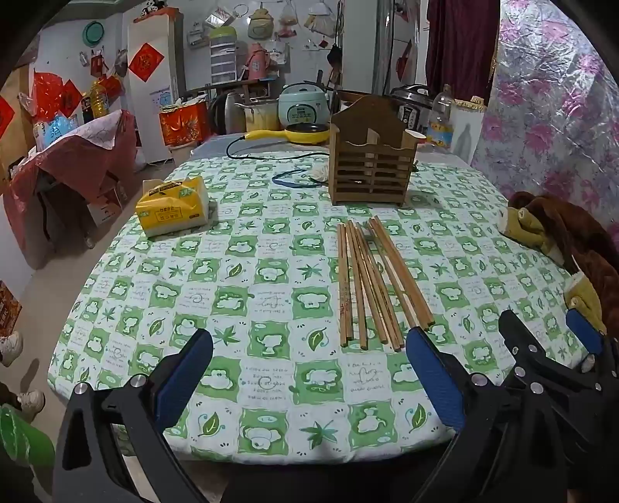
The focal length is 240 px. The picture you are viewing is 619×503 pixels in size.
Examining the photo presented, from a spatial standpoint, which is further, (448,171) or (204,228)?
(448,171)

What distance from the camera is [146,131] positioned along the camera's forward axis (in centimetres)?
176.5

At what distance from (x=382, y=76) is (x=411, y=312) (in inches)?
92.83

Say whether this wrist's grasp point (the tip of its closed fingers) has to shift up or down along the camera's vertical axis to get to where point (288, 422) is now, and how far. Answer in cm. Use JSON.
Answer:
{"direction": "down", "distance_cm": 10.2}

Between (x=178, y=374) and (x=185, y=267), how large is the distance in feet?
0.85

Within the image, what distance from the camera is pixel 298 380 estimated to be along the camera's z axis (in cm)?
20.2

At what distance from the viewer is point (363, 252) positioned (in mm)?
325

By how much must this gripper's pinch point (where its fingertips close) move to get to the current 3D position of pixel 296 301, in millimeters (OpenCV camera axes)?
(-16, 9, 138)

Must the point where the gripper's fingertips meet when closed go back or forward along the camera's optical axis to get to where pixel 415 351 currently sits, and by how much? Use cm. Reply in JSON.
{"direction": "back", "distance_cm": 2.7}

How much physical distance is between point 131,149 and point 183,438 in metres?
2.09

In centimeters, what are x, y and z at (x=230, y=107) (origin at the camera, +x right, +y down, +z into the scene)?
(-35.8, -69.9, 85.5)

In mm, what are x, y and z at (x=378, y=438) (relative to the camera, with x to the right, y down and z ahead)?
(59, 151, 159)

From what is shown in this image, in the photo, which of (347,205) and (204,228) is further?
(347,205)

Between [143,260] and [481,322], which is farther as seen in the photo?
[143,260]

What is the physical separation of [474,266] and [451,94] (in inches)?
30.71

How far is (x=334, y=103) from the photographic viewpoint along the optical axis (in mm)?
915

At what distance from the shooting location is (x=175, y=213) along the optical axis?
0.33 m

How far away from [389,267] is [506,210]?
354 mm

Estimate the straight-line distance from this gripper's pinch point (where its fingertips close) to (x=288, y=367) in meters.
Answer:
0.10

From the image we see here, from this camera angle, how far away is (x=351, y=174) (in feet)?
1.26

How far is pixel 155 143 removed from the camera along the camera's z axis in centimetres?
187.8

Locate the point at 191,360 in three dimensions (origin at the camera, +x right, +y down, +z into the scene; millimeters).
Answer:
(-51, 42, 87)

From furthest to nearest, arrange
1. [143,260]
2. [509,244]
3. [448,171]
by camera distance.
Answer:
[448,171] → [509,244] → [143,260]

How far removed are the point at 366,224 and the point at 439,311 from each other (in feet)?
0.60

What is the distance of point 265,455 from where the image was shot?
0.486 feet

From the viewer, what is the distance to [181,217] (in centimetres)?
33.8

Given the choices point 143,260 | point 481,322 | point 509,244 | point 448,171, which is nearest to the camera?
point 481,322
